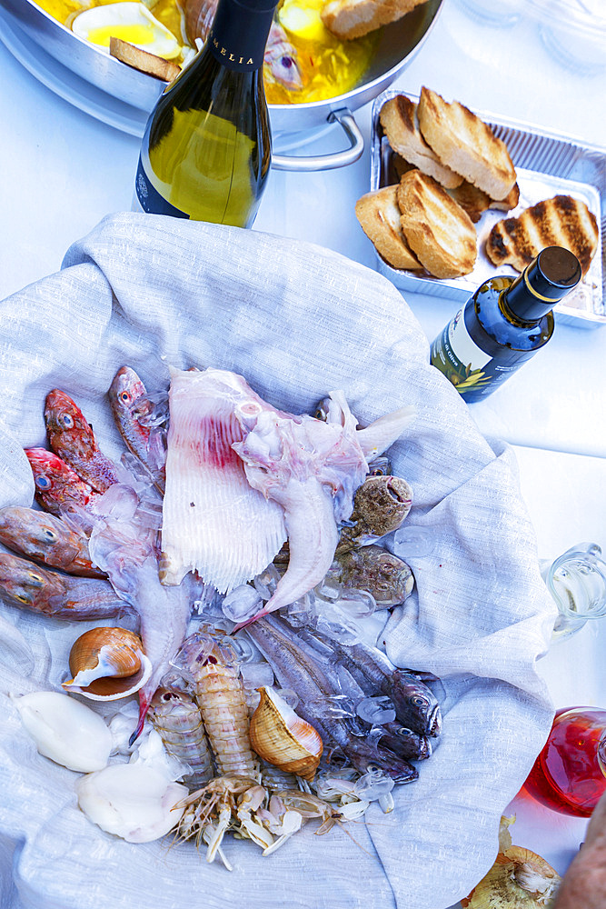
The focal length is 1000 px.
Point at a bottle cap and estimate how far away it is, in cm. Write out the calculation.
Pixel: (543, 284)
Edges: (513, 314), (573, 253)
Span in the image = sqrt((573 - 513)^2 + (314 - 253)^2) = 86 px
True span: about 5.4 cm
Depth = focal length * true span / span in the image = 1000 * 5.4 / 86 = 62.8 cm
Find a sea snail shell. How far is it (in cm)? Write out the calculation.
Pixel: (284, 736)
Edges: (257, 689), (313, 776)
Span in the image = sqrt((313 - 257)^2 + (776 - 689)^2) = 103 px
True span: about 6.4 cm
Depth = focal length * true span / span in the image = 1000 * 6.4 / 103 = 62.1 cm
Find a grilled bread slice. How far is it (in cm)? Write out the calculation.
Pixel: (466, 144)
Edges: (421, 89), (510, 191)
Span in the image = sqrt((510 - 421)^2 + (191 - 89)^2) = 135 px
True span: about 10.8 cm
Depth = focal length * true span / span in the image = 1000 * 10.8 / 135 = 80.0 cm
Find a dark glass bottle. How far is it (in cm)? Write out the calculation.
Pixel: (503, 324)
Edges: (451, 381), (572, 254)
Span in the image = sqrt((572 - 451)^2 + (381 - 254)^2) = 175 px
True span: about 12.2 cm
Depth = focal length * true span / span in the image = 1000 * 12.2 / 175 = 69.7 cm
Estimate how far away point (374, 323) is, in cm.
67.5
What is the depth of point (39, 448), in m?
0.643
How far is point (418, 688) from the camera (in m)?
0.646
